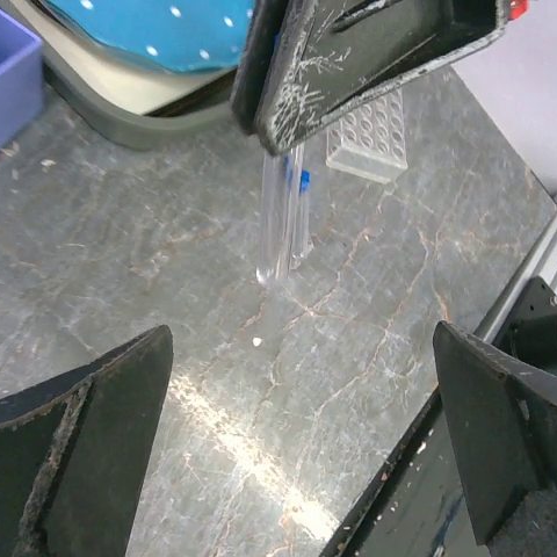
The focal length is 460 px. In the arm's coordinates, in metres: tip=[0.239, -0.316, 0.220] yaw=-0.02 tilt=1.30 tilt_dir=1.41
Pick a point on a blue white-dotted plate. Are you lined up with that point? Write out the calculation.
Blue white-dotted plate: at (174, 35)
Where the gripper would land if lowered straight down: (178, 405)
Gap right in the picture ≈ -0.042 m
Gap up in the picture ≈ 0.270 m
Picture right, in the arm's axes = (cos(yaw), sin(yaw)) = (cos(-0.02), sin(-0.02)) = (1.000, -0.020)
Picture up, in the arm's axes = (-sin(yaw), cos(yaw)) = (0.020, 1.000)
Move = gap right × picture right + gap up × picture up = -0.042 × (1.000, -0.020) + 0.270 × (0.020, 1.000) = (-0.037, 0.271) m
New position = tip + move = (0.239, -0.316) + (-0.037, 0.271) = (0.202, -0.045) m
Length of the move = √((-0.037)² + 0.271²) = 0.274 m
Lined up (within 0.02 m)? 0.274 ≥ 0.02, so no
